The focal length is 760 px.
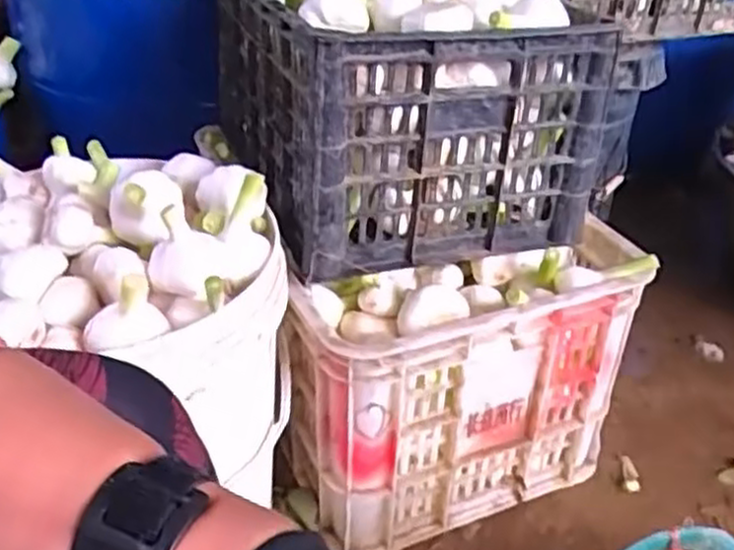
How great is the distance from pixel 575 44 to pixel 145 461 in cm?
53.7

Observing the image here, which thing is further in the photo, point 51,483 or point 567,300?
point 567,300

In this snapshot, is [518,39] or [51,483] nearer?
[51,483]

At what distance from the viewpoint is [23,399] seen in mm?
294

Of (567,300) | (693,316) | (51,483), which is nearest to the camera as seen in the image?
(51,483)

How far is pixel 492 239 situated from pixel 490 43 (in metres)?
0.191

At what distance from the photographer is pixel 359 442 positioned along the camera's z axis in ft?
2.362

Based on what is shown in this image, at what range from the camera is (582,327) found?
29.85 inches

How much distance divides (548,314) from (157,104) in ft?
2.101

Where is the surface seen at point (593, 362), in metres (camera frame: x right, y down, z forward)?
(0.236, 0.090, 0.798)

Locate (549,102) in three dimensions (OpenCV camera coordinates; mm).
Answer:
(173, -164, 716)

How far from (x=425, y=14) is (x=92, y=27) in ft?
2.142

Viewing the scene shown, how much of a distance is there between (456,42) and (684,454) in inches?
24.28

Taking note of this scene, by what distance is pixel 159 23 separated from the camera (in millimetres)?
1027

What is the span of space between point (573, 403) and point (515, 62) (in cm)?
37.2

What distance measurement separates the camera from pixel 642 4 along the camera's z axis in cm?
104.5

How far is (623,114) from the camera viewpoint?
1153 millimetres

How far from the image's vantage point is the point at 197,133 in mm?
1016

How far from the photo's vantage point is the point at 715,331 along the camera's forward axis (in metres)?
1.176

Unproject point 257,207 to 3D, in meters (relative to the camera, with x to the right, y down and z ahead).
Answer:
(-0.094, -0.059, 0.656)

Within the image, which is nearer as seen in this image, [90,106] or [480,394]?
[480,394]

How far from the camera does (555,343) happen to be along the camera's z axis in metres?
0.762

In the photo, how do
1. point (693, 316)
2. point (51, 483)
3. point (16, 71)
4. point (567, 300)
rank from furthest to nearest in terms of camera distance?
1. point (693, 316)
2. point (16, 71)
3. point (567, 300)
4. point (51, 483)
